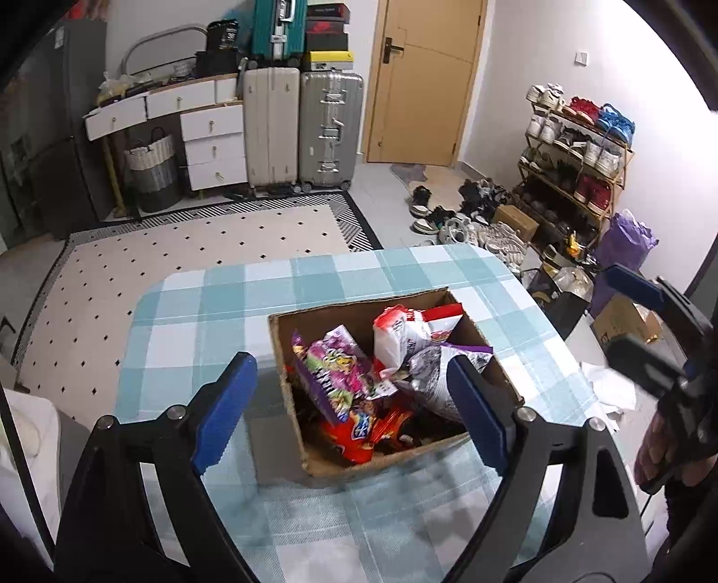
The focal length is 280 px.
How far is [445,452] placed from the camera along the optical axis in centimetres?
27.0

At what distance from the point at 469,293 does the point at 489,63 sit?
2375 millimetres

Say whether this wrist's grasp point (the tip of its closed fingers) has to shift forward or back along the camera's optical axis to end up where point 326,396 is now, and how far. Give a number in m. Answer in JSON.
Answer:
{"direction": "forward", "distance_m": 0.066}

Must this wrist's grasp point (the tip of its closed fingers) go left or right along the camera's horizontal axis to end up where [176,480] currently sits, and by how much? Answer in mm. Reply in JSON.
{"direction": "left", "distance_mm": 42}

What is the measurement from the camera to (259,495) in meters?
0.21

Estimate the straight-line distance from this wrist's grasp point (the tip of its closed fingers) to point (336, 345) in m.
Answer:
0.12

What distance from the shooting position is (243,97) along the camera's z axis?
1.15m

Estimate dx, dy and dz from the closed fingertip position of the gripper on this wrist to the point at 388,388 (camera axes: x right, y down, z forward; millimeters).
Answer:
(34, 63, 109)

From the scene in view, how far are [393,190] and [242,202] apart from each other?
0.99 meters

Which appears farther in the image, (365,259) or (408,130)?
(408,130)

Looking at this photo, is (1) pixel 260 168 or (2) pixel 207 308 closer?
(2) pixel 207 308

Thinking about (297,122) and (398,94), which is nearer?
(297,122)

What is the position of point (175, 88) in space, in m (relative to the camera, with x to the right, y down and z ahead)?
(-0.917, -1.003, 0.942)

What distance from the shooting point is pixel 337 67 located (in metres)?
1.27

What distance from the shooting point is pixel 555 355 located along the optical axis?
383mm

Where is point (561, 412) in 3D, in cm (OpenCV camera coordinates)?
(32.6, 20.6, 30.2)

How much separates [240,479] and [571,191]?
180.7 centimetres

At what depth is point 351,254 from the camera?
0.52 m

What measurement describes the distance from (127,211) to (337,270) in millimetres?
1695

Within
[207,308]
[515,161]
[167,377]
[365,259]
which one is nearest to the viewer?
[167,377]

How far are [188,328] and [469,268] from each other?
0.52 m

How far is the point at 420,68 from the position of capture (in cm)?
162.0

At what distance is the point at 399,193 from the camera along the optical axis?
1.80 meters

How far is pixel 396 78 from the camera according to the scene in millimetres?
1663

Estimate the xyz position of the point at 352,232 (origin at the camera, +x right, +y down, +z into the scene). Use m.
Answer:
(0.003, -0.251, 1.422)

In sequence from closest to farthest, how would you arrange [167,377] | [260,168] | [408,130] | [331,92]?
[167,377], [331,92], [260,168], [408,130]

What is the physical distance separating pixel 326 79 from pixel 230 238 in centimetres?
100.0
